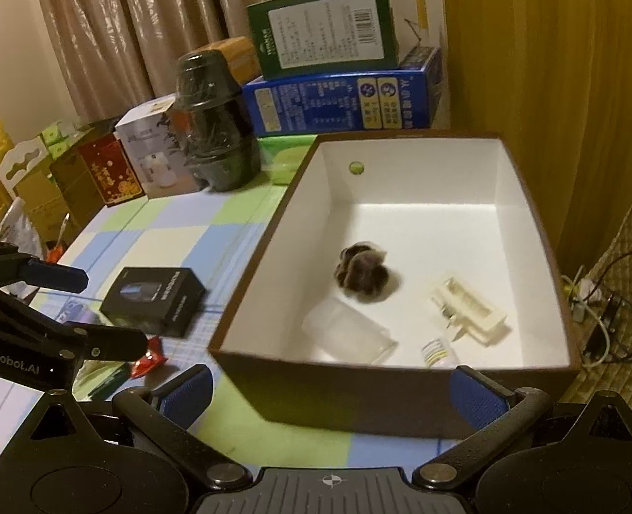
(1) I want to know how far point (593, 384) is from the camera. In millimeters, please. Return JSON.
Solution: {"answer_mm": 529}
(2) Camera distance of point (149, 369) (millimeters)? Return JSON.
Solution: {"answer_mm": 360}
(3) Measure how far point (593, 384) and point (297, 374) are from each other. In millimeters, please. Return JSON.
Solution: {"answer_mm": 656}
